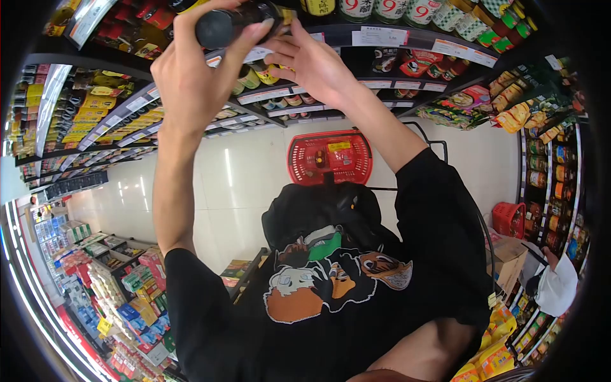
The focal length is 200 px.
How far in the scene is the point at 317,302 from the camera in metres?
0.216

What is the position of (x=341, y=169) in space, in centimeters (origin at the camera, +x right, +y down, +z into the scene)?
(28.6, -10.5, 126.9)

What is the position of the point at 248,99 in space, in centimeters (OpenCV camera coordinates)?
(-17.5, -29.8, 61.9)

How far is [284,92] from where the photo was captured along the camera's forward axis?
606 millimetres

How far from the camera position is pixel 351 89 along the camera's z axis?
0.792ft

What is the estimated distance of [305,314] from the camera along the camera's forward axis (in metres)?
0.202

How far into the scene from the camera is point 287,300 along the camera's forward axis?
23.0 centimetres

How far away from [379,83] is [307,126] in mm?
789

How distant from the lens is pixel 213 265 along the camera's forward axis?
146.8cm

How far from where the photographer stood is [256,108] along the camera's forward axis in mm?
842

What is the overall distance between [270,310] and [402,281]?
0.619 feet

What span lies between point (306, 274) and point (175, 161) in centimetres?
24.3

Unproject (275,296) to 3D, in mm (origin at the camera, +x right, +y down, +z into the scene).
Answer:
(-32, 153, 239)

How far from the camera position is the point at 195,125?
0.552ft

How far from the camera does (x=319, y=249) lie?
33.8 cm
